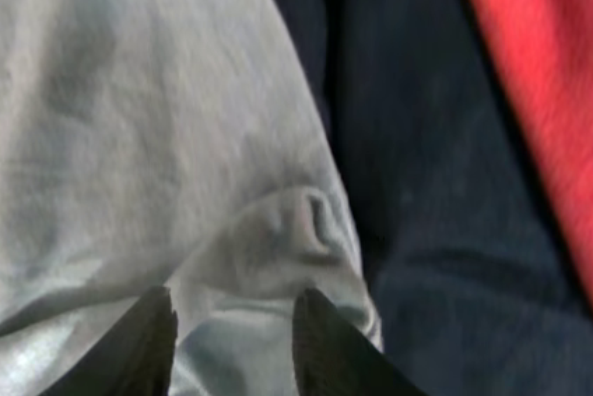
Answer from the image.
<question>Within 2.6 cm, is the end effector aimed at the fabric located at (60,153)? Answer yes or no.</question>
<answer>no</answer>
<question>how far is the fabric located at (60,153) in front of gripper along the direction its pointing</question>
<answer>55 mm</answer>
